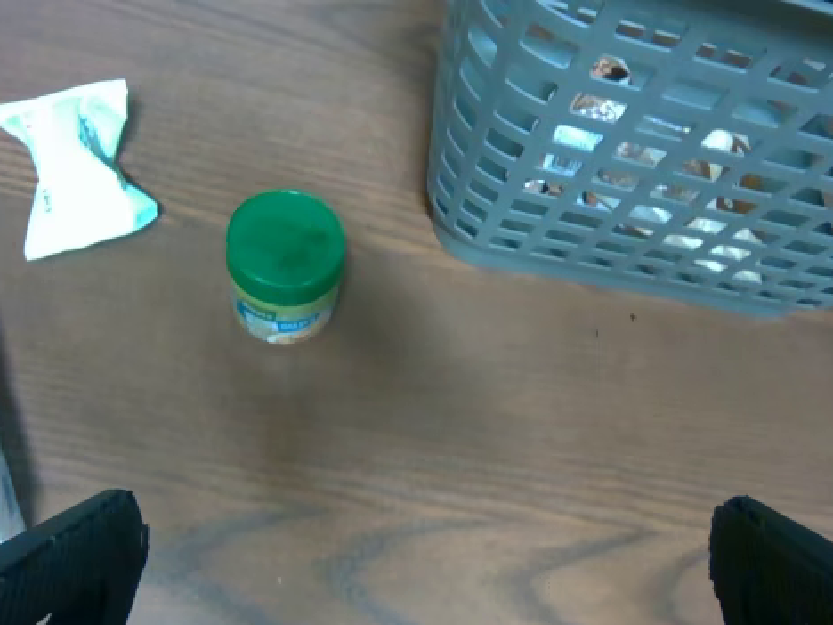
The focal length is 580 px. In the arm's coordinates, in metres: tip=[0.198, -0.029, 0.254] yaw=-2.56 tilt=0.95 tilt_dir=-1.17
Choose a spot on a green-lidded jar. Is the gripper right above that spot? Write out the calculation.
Green-lidded jar: at (285, 228)
Where the gripper would land: (311, 587)
Gap right in the image ≈ -0.037 m
Gap up in the image ≈ 0.181 m
Image right, in the arm's axes = (cos(yaw), sin(yaw)) = (cos(-2.56), sin(-2.56)) = (-0.836, -0.549)
Image up, in the arm's axes = (-sin(yaw), cos(yaw)) = (0.549, -0.836)
Move = gap right × image right + gap up × image up = -0.037 × (-0.836, -0.549) + 0.181 × (0.549, -0.836) = (0.130, -0.131) m
Goal = tip + move = (0.198, -0.029) + (0.130, -0.131) = (0.328, -0.160) m
Length of the move = √(0.130² + (-0.131)²) = 0.185 m
Lined up (within 0.02 m)? 0.185 ≥ 0.02, so no
